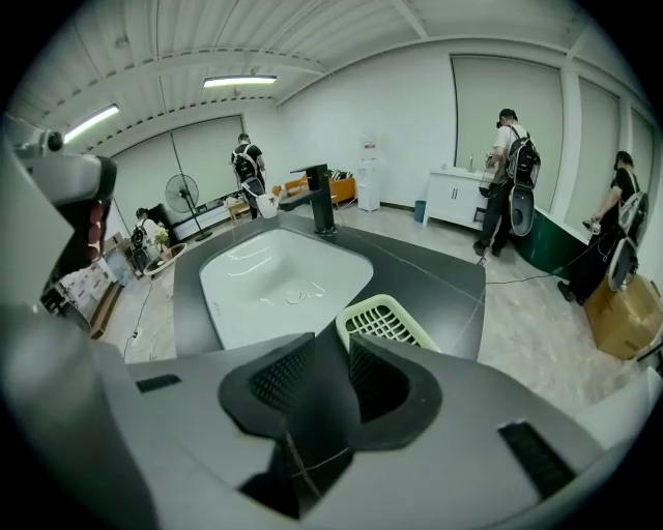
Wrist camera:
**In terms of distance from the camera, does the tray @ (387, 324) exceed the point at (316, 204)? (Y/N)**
N

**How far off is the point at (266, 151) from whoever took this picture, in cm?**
355.3 centimetres

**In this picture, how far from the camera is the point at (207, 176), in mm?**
3011 millimetres

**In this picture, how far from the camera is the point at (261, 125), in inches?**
124.0 inches

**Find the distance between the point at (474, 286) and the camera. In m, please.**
0.211 metres

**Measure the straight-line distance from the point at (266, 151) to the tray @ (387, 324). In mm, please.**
4847 millimetres

